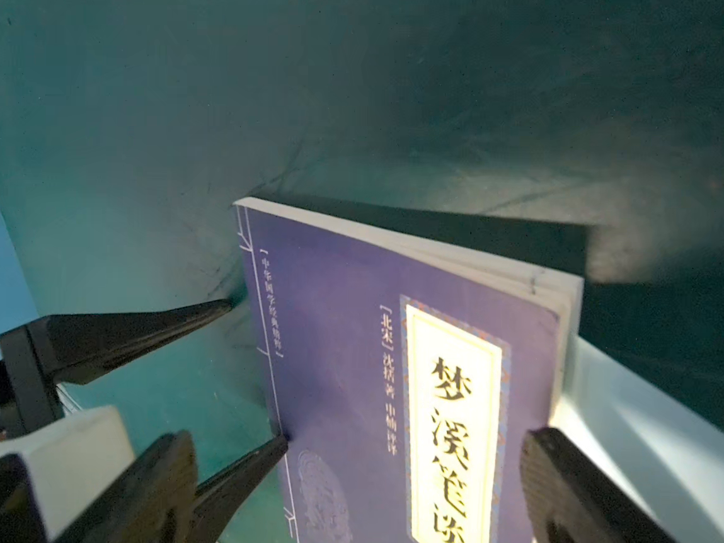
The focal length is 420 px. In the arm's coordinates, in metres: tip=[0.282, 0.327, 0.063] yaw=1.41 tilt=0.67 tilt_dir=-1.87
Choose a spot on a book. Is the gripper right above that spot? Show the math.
Book: at (413, 337)
Where the gripper would land: (437, 368)
Offset right in the image ≈ -0.009 m
Offset up in the image ≈ 0.006 m
Image right, in the arm's axes = (cos(yaw), sin(yaw)) = (cos(1.41), sin(1.41)) = (0.160, 0.987)
Image up, in the arm's axes = (-sin(yaw), cos(yaw)) = (-0.987, 0.160)
Move = offset right · image right + offset up · image up = -0.009 · (0.160, 0.987) + 0.006 · (-0.987, 0.160) = (-0.007, -0.008) m
Target = tip + move = (0.282, 0.327) + (-0.007, -0.008) = (0.275, 0.319) m
Distance to move = √((-0.007)² + (-0.008)²) = 0.011 m
Lined up (within 0.02 m)? 0.011 < 0.02, so yes
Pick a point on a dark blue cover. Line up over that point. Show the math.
Dark blue cover: at (333, 280)
Where the gripper would land: (437, 368)
Offset right in the image ≈ -0.042 m
Offset up in the image ≈ 0.013 m
Image right, in the arm's axes = (cos(yaw), sin(yaw)) = (cos(1.41), sin(1.41)) = (0.160, 0.987)
Image up, in the arm's axes = (-sin(yaw), cos(yaw)) = (-0.987, 0.160)
Move = offset right · image right + offset up · image up = -0.042 · (0.160, 0.987) + 0.013 · (-0.987, 0.160) = (-0.020, -0.039) m
Target = tip + move = (0.282, 0.327) + (-0.020, -0.039) = (0.262, 0.288) m
Distance to move = √((-0.020)² + (-0.039)²) = 0.044 m
Lined up before the move (within 0.02 m)? 0.044 ≥ 0.02, so no
